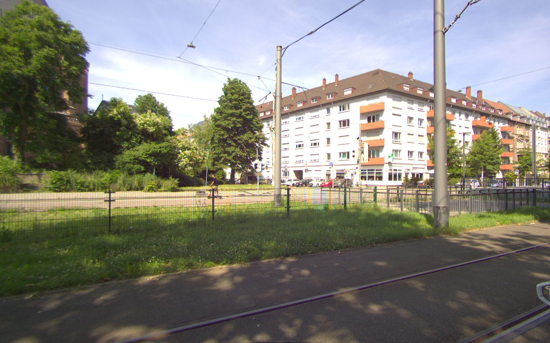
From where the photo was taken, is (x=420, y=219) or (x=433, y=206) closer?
(x=433, y=206)

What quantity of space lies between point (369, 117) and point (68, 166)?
42786mm

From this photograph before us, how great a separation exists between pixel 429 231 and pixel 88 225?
866 cm

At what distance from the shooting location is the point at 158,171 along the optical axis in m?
33.0

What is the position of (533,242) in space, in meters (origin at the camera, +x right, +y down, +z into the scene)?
(5.75, 1.49, 6.32)

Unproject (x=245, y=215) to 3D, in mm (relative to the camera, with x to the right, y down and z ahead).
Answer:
(-1023, 1294, 9013)

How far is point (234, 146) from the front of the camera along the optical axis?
4177cm

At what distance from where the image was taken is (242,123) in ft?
142

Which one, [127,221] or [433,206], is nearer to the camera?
[433,206]

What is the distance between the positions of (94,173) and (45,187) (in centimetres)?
435

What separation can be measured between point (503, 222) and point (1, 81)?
35.3 m

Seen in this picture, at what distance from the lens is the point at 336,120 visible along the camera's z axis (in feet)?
174

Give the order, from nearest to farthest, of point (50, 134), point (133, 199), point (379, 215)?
point (379, 215)
point (133, 199)
point (50, 134)

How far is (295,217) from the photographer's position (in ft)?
30.4

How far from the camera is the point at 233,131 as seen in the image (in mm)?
41917

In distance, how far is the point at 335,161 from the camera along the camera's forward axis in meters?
53.0

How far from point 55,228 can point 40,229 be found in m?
0.32

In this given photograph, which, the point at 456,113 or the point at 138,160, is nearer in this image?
the point at 138,160

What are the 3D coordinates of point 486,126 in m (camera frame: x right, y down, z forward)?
(46.95, -10.25, 63.16)

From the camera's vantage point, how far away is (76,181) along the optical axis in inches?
1007

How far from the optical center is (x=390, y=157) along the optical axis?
4526 cm

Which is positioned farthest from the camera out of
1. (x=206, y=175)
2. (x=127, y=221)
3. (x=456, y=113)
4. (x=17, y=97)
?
(x=456, y=113)

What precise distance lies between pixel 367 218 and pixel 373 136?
4190 centimetres
